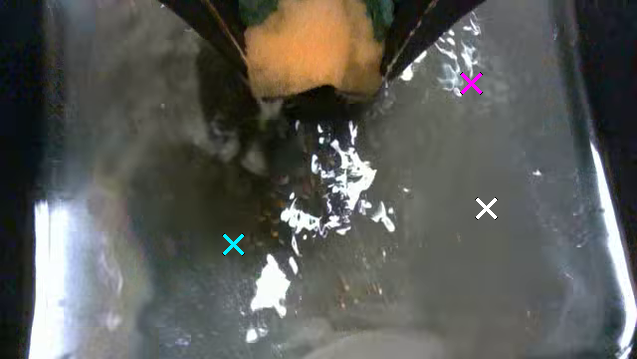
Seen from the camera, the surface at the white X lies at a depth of 0.102 meters.
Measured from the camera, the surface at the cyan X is 0.091 meters away.
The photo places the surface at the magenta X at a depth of 0.108 meters.
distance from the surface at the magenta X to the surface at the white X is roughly 0.042 meters
